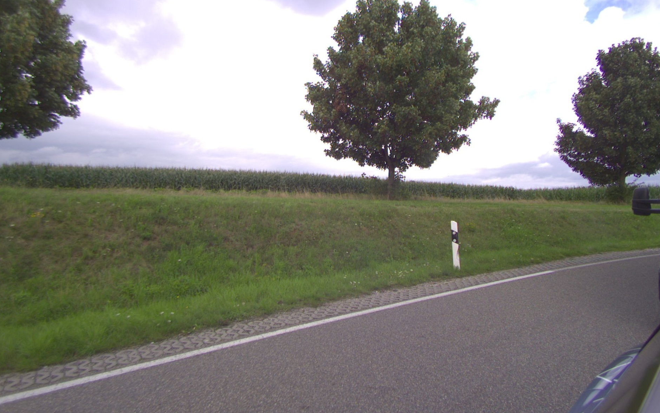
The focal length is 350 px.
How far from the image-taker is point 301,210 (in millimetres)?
9261

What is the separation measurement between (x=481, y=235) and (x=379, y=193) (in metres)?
9.14

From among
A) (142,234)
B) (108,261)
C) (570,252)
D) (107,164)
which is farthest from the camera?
(107,164)

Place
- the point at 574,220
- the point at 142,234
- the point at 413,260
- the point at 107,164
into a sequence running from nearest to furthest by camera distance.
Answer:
1. the point at 142,234
2. the point at 413,260
3. the point at 574,220
4. the point at 107,164

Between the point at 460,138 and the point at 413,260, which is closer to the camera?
the point at 413,260

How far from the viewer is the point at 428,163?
21677 millimetres

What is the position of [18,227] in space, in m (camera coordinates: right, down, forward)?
(-5.34, 0.35, 5.95)

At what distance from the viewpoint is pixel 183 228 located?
7192mm

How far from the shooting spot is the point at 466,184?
34.4m

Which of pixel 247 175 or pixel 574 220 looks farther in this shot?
pixel 247 175

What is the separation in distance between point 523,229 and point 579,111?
20829mm

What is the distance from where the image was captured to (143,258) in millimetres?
6259

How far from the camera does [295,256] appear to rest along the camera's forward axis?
7.63 meters

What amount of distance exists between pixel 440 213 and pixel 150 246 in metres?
8.63

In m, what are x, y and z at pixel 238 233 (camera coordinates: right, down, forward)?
(-2.01, 0.57, 7.69)

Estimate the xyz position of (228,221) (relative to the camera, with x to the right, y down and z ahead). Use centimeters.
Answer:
(-229, 33, 787)

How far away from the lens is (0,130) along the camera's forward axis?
48.4 ft

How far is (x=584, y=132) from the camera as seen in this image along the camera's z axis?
24.3 metres

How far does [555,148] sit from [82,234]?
3156 centimetres

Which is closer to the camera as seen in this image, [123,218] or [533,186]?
[123,218]

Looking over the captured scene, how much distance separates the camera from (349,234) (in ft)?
30.0

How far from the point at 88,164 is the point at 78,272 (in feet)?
79.5

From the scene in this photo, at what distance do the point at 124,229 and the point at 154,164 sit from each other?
903 inches
